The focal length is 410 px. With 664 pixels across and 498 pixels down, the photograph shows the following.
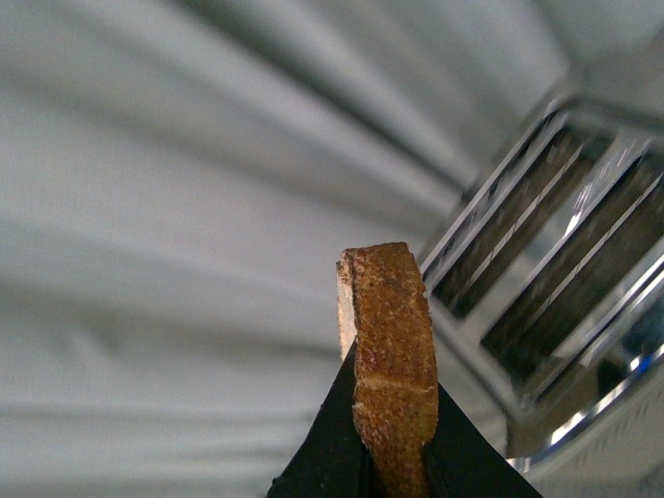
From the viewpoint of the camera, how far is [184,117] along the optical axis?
31.1 centimetres

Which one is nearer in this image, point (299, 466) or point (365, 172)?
point (299, 466)

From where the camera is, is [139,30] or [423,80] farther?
[423,80]

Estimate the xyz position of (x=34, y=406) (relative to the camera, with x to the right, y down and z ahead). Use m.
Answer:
(-0.253, 0.129, 0.347)

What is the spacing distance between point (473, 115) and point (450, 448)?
42.5 centimetres

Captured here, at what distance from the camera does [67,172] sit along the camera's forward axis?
27.8 cm

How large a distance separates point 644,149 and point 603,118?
0.032 meters

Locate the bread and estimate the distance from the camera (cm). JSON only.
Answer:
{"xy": [393, 354], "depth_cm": 7.3}

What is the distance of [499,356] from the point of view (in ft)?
0.750

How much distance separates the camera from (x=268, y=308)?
446 millimetres

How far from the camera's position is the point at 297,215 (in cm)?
36.3

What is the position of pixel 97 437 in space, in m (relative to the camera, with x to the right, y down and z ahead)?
(-0.229, 0.178, 0.398)

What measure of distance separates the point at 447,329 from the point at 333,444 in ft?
0.687

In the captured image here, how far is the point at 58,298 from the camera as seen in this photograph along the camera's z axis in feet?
1.110

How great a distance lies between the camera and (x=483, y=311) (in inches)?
9.66

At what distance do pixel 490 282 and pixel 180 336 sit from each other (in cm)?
29.8

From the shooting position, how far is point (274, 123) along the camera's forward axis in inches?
13.20

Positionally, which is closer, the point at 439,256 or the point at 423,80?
the point at 439,256
